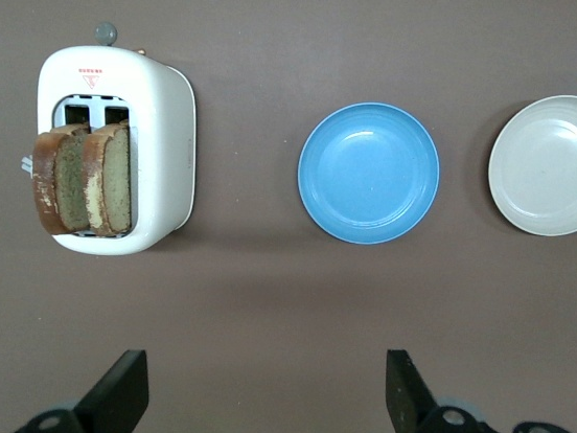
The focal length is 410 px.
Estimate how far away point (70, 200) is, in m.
0.394
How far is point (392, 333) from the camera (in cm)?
63.1
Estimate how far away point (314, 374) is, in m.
0.642
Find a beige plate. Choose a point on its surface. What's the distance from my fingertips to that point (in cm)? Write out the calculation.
Where the fingertips would meet: at (268, 358), depth ≈ 16.4 cm
Beige plate: at (556, 165), depth ≈ 58.1 cm
Forward = object depth − fingertip depth = 58.1 − 16.4 = 41.7 cm
Right of the fingertips ≈ 39.1 cm
Down from the fingertips ≈ -11.9 cm
Total distance = √(forward² + right² + down²) = √(41.7² + 39.1² + (-11.9)²) = 58.4 cm
